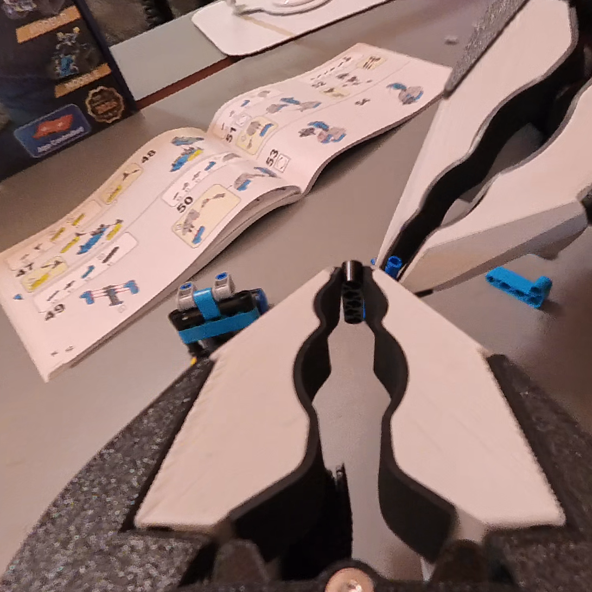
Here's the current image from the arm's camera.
the blue angled beam @ column 520, row 284/the white desk lamp @ column 303, row 7 closer to camera = the blue angled beam
point column 12, row 381/point column 321, row 107 closer to camera = point column 12, row 381
point column 481, row 131/point column 399, row 566 closer to camera = point column 481, row 131
